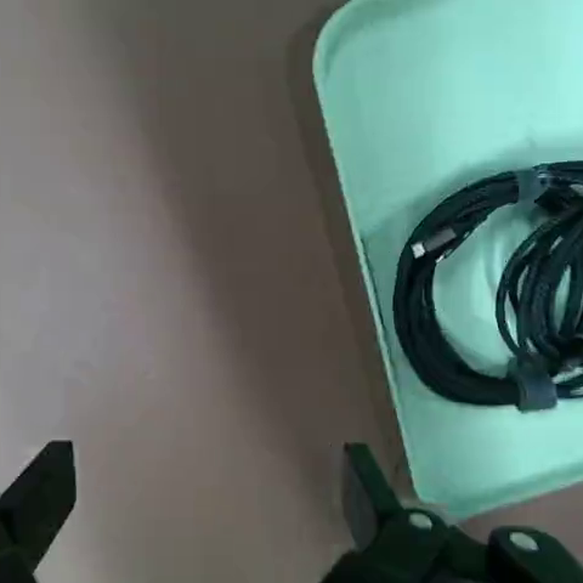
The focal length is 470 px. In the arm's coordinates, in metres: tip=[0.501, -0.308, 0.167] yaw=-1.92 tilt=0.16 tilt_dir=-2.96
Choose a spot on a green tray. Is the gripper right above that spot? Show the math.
Green tray: at (443, 94)
Spot straight below the gripper: (207, 306)
Error right in the picture ≈ 0.151 m
Error up in the picture ≈ 0.136 m
Picture right, in the arm's axes = (cos(yaw), sin(yaw)) = (cos(-1.92), sin(-1.92)) = (-0.342, -0.940)
Picture up, in the arm's axes = (-sin(yaw), cos(yaw)) = (0.940, -0.342)
Move = error right · picture right + error up · picture up = 0.151 · (-0.342, -0.940) + 0.136 · (0.940, -0.342) = (0.076, -0.188) m
Target = tip + move = (0.501, -0.308) + (0.076, -0.188) = (0.577, -0.496) m
Length of the move = √(0.076² + (-0.188)²) = 0.203 m
Lined up (within 0.02 m)? 0.203 ≥ 0.02, so no
